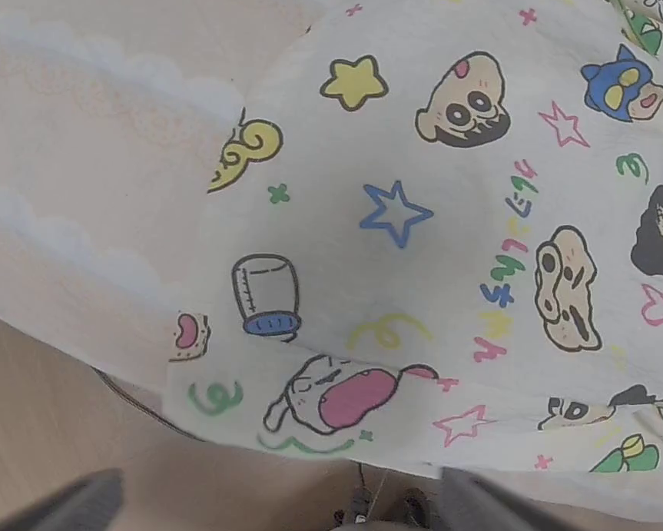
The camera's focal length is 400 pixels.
**Question:** camera to the point at (167, 445) distance pls
**Answer:** Its depth is about 20.9 inches.

**Question:** camera to the point at (26, 289) distance pls
**Answer:** Its depth is about 5.7 inches.

**Question:** camera to the point at (397, 74) distance pls
**Answer:** Its depth is about 6.4 inches.

